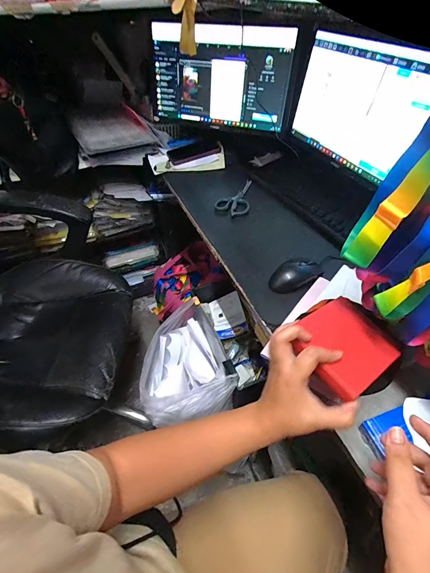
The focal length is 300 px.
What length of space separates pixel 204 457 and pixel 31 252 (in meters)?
1.165

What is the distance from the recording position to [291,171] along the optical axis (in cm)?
86.6

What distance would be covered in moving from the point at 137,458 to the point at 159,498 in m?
0.052

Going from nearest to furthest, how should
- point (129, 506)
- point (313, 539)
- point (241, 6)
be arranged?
point (129, 506), point (313, 539), point (241, 6)

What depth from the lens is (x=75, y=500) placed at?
275 millimetres

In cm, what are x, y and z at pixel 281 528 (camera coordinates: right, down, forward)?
(10.3, 37.2, 45.8)

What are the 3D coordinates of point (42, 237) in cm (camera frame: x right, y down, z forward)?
(-65.8, -18.9, 113.8)

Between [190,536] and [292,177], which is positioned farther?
[292,177]

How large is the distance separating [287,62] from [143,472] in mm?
967

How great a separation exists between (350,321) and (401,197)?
0.175 metres

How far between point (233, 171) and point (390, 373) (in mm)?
705

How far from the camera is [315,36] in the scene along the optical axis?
739 millimetres

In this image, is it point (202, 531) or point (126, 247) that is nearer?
point (202, 531)

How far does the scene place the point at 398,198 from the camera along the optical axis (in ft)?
1.030

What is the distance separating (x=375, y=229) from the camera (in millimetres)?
336

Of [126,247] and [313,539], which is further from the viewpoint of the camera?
[126,247]

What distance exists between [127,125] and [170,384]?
872mm

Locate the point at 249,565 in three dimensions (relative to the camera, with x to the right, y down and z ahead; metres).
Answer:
(0.051, 0.412, 0.440)

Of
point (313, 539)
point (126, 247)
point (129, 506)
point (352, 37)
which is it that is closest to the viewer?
point (129, 506)

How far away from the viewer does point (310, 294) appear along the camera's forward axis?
563mm

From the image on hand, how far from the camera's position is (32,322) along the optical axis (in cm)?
90.1

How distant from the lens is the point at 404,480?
0.248 meters

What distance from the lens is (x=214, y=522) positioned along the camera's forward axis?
1.552 feet
